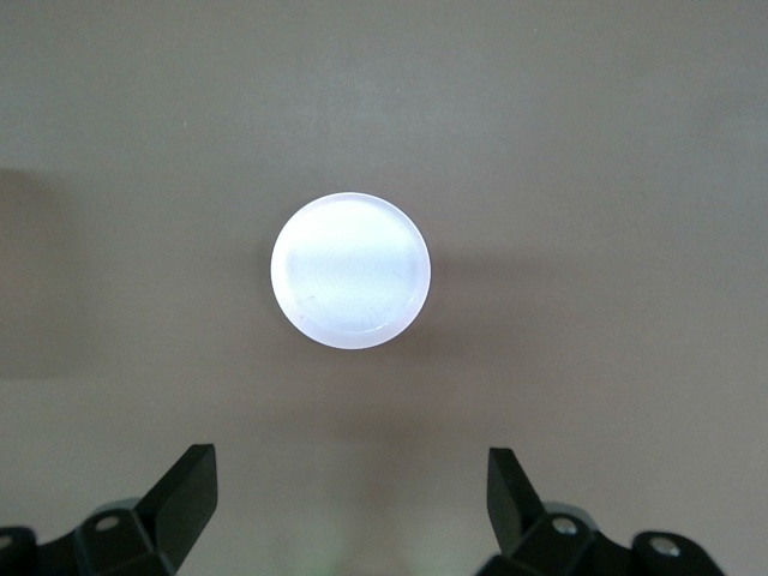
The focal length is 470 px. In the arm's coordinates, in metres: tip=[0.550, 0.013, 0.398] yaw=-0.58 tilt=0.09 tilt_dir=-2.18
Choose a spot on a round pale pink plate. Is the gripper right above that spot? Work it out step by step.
Round pale pink plate: at (348, 270)
Spot straight below the gripper: (375, 272)
Offset right in the picture ≈ -0.032 m
Offset up in the picture ≈ 0.003 m
Picture right, in the arm's axes = (cos(yaw), sin(yaw)) = (cos(-0.58), sin(-0.58)) = (0.836, -0.548)
Picture up, in the arm's axes = (-sin(yaw), cos(yaw)) = (0.548, 0.836)
Move = offset right × picture right + offset up × picture up = -0.032 × (0.836, -0.548) + 0.003 × (0.548, 0.836) = (-0.025, 0.020) m
Goal = tip + move = (0.550, 0.013) + (-0.025, 0.020) = (0.525, 0.033) m
Length of the move = √((-0.025)² + 0.020²) = 0.032 m
Lined up (within 0.02 m)? 0.032 ≥ 0.02, so no
